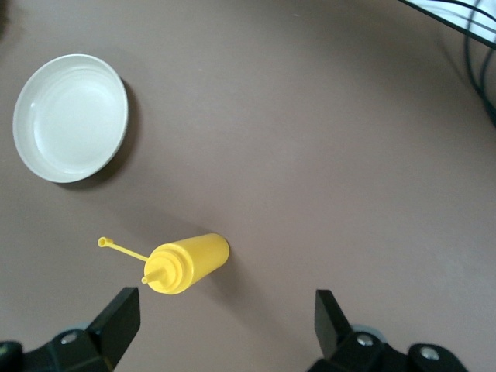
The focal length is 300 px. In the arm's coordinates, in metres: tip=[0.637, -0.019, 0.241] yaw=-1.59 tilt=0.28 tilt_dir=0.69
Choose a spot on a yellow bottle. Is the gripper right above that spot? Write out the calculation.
Yellow bottle: at (191, 260)
Where the gripper would land: (273, 248)
Gap right in the image ≈ -0.064 m
Gap up in the image ≈ 0.003 m
Image right, in the arm's axes = (cos(yaw), sin(yaw)) = (cos(-1.59), sin(-1.59)) = (-0.019, -1.000)
Image up, in the arm's axes = (-sin(yaw), cos(yaw)) = (1.000, -0.019)
Move = gap right × image right + gap up × image up = -0.064 × (-0.019, -1.000) + 0.003 × (1.000, -0.019) = (0.004, 0.064) m
Goal = tip + move = (0.637, -0.019) + (0.004, 0.064) = (0.641, 0.045) m
Length of the move = √(0.004² + 0.064²) = 0.064 m
Lined up (within 0.02 m)? 0.064 ≥ 0.02, so no
